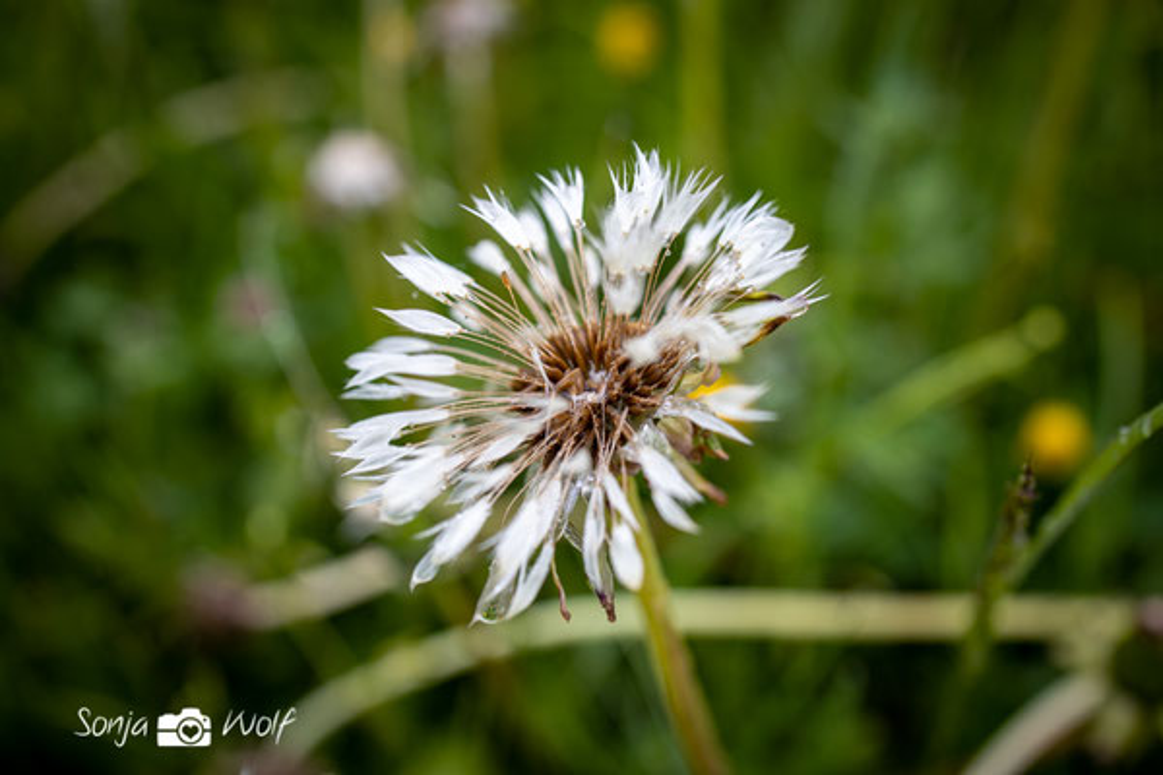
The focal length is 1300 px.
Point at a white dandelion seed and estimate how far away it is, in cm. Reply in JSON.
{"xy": [568, 376], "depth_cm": 10.5}
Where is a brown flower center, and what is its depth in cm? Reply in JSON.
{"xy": [597, 386], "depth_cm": 10.4}
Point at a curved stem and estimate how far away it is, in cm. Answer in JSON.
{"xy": [700, 624], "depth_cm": 14.9}
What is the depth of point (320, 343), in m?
0.197
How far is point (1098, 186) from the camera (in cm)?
19.2
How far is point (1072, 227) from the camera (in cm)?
18.9
